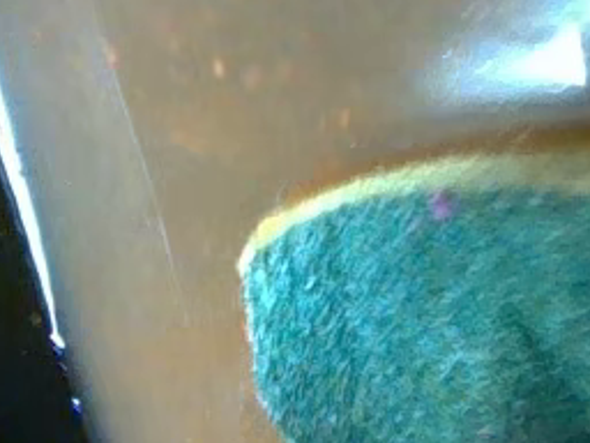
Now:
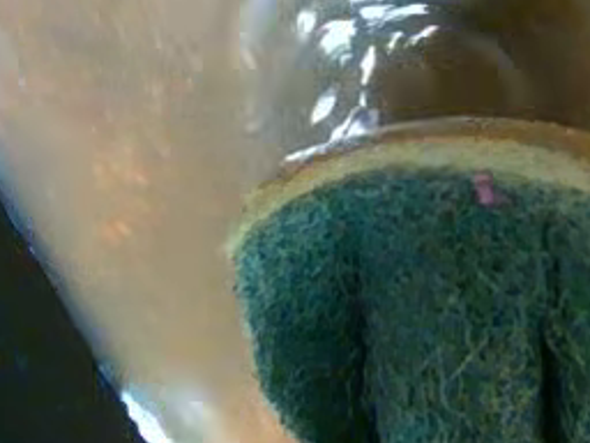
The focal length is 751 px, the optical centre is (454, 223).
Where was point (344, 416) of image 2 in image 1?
on the gripper
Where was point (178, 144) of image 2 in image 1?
out of view
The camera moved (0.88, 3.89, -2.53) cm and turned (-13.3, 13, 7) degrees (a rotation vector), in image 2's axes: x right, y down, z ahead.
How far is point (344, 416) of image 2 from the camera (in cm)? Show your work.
Same point in image 1: it moves with the camera, so can't triangulate
Estimated depth ≈ 9.4 cm
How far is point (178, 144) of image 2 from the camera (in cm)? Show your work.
Same point in image 1: out of view, so can't triangulate
Estimated depth ≈ 14.4 cm
